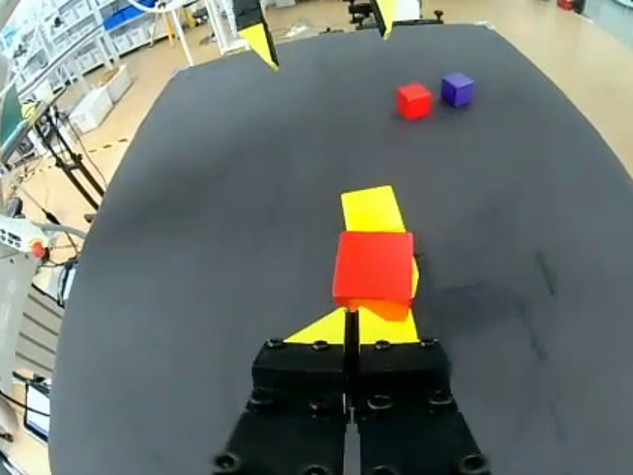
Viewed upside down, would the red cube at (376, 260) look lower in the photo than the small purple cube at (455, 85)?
no
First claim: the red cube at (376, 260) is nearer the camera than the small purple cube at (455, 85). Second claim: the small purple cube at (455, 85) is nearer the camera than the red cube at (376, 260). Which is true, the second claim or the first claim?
the first claim
